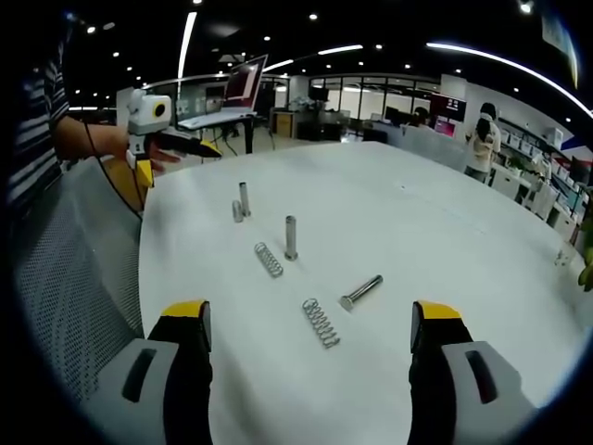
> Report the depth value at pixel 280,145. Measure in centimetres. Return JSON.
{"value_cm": 427.0}
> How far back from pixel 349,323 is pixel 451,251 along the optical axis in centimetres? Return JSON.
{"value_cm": 8.9}
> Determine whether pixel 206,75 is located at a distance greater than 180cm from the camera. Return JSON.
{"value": true}
